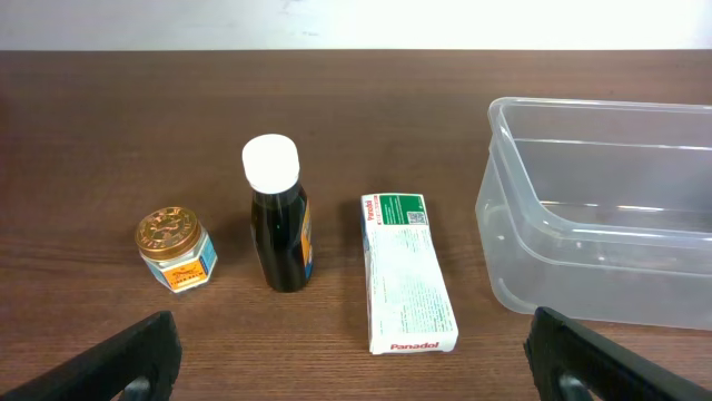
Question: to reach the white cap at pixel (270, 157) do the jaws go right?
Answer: No

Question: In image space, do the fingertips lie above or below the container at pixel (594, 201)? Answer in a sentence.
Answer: In the shot, the fingertips are below the container at pixel (594, 201).

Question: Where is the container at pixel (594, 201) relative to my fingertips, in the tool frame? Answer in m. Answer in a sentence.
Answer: In the gripper's frame, the offset from the fingertips to the container at pixel (594, 201) is 0.214 meters to the right, 0.070 meters down and 0.221 meters forward.

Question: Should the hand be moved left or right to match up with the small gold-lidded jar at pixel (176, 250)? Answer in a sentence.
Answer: It's left for the small gold-lidded jar at pixel (176, 250).

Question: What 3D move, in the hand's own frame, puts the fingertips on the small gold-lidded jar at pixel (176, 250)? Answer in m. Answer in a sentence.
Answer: Measured from the fingertips in gripper coordinates, the small gold-lidded jar at pixel (176, 250) lies 0.115 meters to the left, 0.056 meters down and 0.121 meters forward.

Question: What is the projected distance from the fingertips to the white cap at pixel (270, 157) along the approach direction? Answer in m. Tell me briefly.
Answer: The white cap at pixel (270, 157): 0.115 meters.

